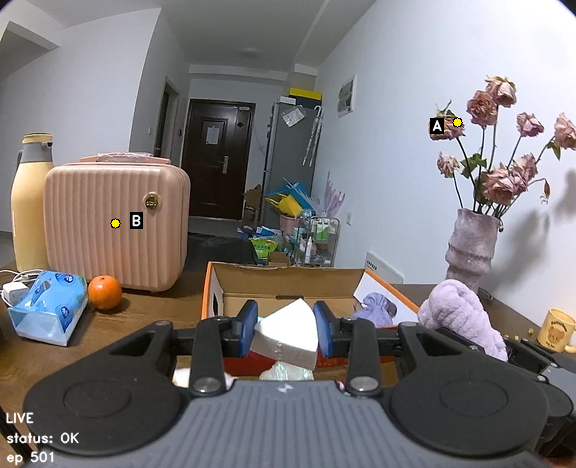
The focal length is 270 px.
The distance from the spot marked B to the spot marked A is 61.7 cm.
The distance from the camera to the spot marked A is 36.0 cm.
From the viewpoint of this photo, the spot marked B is 40.3 cm away.
